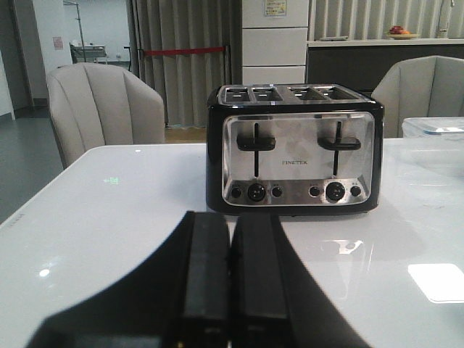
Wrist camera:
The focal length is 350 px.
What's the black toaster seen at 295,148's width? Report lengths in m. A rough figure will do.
approx. 0.25 metres
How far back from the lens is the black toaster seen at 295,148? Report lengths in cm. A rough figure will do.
approx. 51 centimetres
